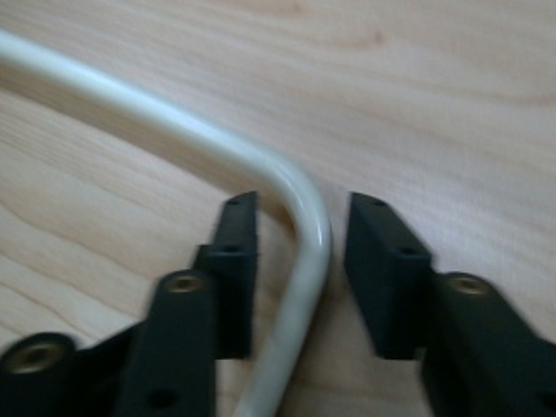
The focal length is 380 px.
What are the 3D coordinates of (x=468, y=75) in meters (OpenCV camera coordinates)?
(0.069, -0.048, 0.138)

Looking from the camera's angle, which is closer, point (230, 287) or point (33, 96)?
point (230, 287)

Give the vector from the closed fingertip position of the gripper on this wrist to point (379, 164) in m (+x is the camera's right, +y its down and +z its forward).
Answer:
(0.029, -0.021, 0.014)

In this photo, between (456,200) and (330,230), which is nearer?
(330,230)

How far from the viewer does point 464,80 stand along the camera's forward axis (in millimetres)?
137

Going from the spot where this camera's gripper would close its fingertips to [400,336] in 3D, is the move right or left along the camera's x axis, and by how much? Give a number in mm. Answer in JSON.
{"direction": "right", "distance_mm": 19}

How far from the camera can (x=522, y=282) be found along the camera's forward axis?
4.55 inches

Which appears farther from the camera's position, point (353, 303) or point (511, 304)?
point (353, 303)

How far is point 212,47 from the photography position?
5.44 inches

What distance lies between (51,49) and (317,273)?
124mm

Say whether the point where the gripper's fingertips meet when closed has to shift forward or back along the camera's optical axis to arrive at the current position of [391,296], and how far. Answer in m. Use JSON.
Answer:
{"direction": "back", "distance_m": 0.039}

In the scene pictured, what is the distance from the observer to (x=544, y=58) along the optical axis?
0.141 metres

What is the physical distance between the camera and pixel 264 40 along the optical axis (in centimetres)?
14.0

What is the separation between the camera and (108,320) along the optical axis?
10.8 centimetres

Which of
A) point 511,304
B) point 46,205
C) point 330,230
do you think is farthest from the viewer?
point 46,205

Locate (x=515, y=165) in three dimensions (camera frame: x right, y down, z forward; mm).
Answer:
(79, -14, 127)

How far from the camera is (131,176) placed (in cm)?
12.2

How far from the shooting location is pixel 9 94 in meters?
0.129

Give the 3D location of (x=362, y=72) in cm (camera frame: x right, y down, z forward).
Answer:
(3.0, -4.9, 13.7)

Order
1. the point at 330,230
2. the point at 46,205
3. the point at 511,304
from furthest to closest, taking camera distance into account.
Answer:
the point at 46,205
the point at 330,230
the point at 511,304

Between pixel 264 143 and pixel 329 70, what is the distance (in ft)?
0.123

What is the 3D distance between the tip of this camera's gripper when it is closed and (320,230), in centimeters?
2.0

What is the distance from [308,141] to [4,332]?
4.29 inches

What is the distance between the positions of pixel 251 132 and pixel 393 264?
0.073m

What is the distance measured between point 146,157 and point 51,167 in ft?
0.104

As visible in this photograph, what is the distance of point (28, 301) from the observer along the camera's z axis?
0.356 feet

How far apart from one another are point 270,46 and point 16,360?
124 millimetres
